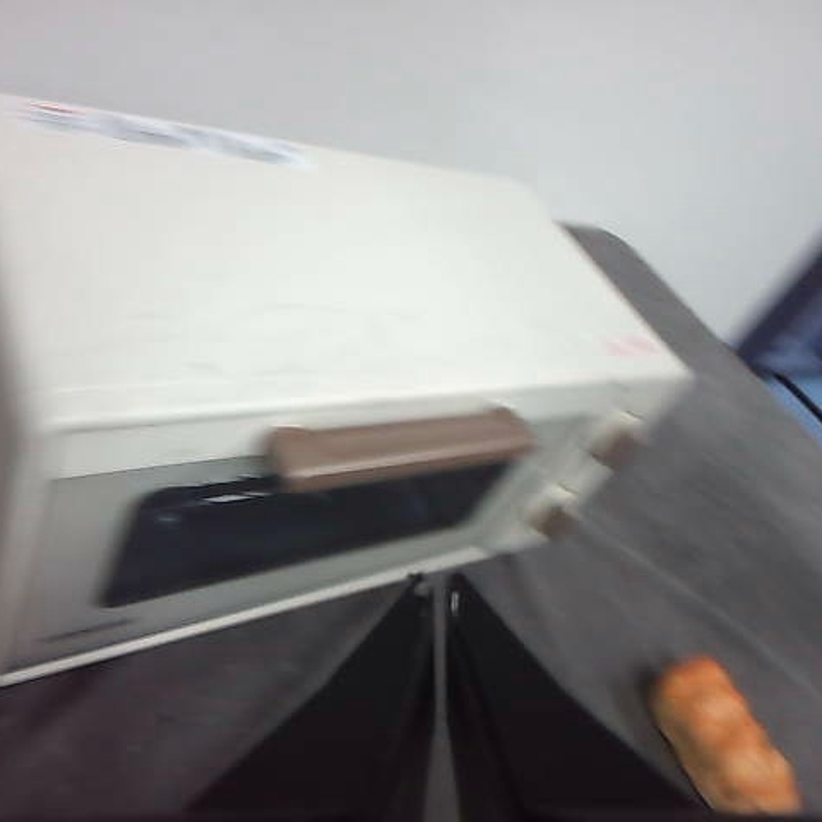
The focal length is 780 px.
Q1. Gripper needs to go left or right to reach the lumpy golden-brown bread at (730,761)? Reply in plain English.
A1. In the photo, the lumpy golden-brown bread at (730,761) is found to the right of the gripper.

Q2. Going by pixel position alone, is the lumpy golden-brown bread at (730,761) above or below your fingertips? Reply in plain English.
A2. In the picture, the lumpy golden-brown bread at (730,761) is below the fingertips.

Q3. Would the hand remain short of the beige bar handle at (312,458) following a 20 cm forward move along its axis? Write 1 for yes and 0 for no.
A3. 0

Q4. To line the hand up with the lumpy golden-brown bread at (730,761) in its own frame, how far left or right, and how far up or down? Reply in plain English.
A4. The in-plane displacement from the gripper axis to the lumpy golden-brown bread at (730,761) amounts to 180 mm to the right and 305 mm down.

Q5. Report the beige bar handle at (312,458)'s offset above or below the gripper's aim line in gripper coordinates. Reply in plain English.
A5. The TCP, moving up or down in the tool frame to center on the beige bar handle at (312,458), needs to go 51 mm down.

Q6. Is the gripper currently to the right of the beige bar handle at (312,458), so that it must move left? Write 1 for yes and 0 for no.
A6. 1

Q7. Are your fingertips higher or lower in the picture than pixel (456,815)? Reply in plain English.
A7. In the picture, the fingertips appear higher than pixel (456,815).

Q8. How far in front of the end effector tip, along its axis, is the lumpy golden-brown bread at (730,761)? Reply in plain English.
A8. Along the gripper's pointing direction, the lumpy golden-brown bread at (730,761) lies ahead of the fingertips by 277 mm.

